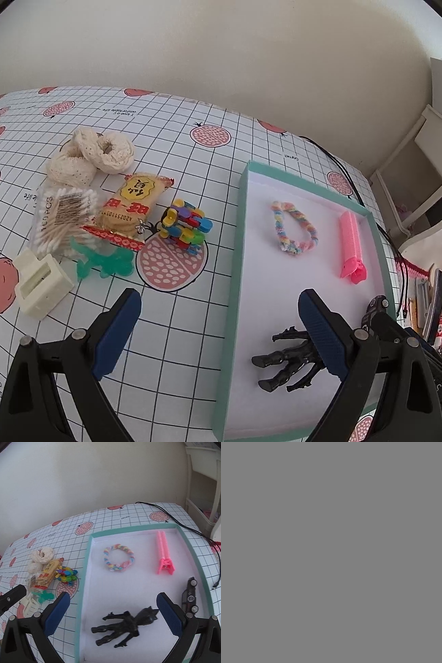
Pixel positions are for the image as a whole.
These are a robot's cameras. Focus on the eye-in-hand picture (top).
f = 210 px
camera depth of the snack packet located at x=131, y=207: 0.16 metres
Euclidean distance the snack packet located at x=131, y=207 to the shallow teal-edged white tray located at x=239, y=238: 0.10 metres
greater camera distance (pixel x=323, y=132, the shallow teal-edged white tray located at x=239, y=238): pixel x=323, y=132
